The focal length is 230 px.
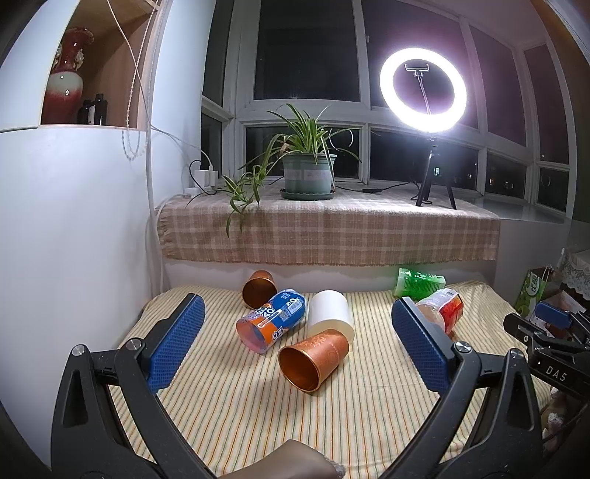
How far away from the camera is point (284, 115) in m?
1.062

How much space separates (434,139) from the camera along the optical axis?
0.487 meters

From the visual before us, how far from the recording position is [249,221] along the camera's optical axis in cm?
47.2

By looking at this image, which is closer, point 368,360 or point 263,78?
point 368,360

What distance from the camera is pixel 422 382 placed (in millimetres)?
236

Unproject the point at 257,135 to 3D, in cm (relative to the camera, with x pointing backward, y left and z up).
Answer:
(-114.0, 21.1, 53.2)

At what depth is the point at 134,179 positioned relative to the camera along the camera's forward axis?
401 millimetres

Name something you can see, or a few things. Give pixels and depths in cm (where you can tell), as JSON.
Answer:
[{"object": "striped mattress", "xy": [258, 405], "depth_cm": 22.3}, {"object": "potted plant", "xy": [308, 173], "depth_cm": 53.3}, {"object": "copper cup", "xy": [313, 359], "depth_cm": 23.5}, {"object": "window ledge", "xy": [332, 228]}, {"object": "tripod", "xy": [424, 92], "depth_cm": 45.5}, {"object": "blue-orange cup", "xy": [273, 320], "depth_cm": 32.1}]

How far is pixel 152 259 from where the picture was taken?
47.7 centimetres

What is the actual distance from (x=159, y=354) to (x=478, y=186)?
1.695m

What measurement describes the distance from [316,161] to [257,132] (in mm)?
765

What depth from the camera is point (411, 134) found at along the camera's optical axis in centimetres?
108.6

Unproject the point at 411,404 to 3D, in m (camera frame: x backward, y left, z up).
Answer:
(-0.204, -0.151, -0.224)

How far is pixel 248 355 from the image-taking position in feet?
1.018

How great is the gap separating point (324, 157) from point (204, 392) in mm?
533

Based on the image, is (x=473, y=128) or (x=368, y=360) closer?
(x=368, y=360)

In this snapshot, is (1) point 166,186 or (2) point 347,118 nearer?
(1) point 166,186

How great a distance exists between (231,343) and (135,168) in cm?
41.8
